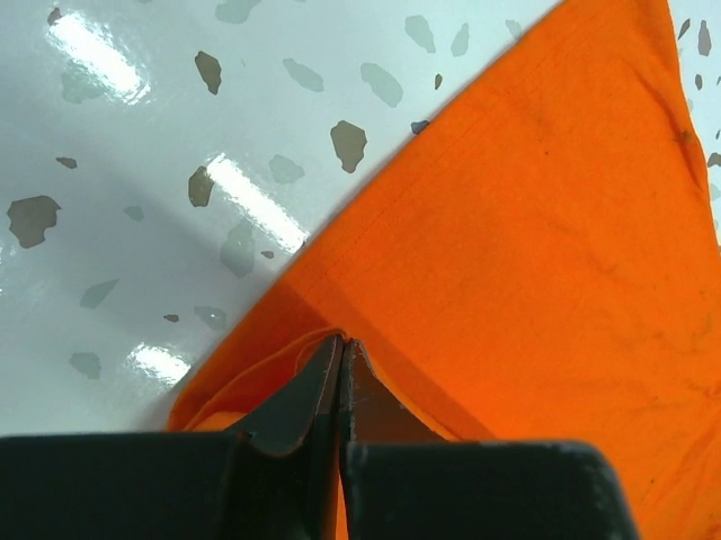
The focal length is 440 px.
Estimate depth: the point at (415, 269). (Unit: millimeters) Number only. 201
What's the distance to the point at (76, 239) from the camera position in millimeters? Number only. 140
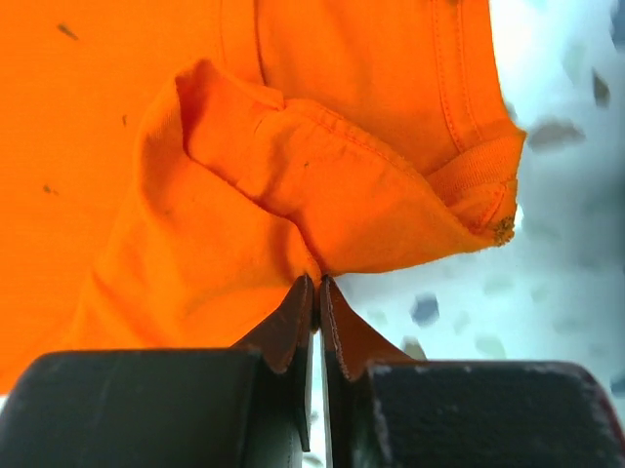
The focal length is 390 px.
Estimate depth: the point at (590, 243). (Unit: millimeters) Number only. 165
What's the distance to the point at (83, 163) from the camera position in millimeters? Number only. 194
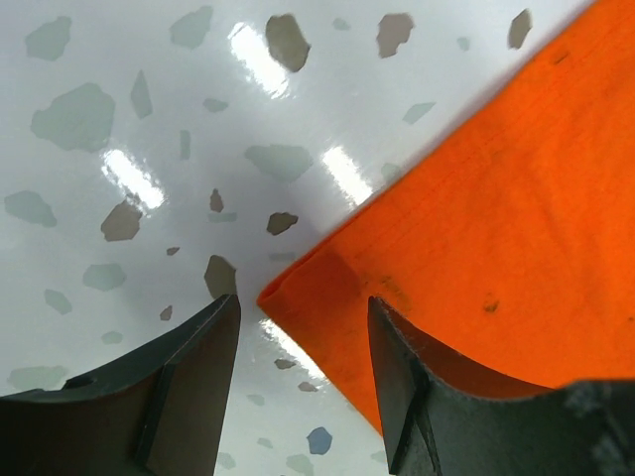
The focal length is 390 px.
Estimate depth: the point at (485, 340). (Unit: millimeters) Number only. 180
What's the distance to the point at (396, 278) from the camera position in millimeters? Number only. 165
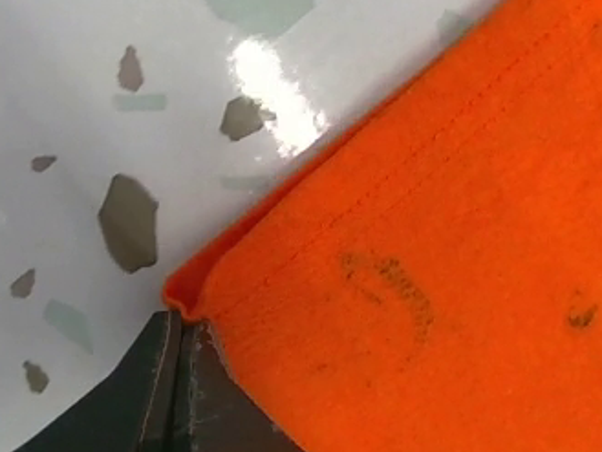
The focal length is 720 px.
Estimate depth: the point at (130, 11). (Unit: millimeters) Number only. 136
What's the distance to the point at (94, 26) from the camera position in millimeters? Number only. 135
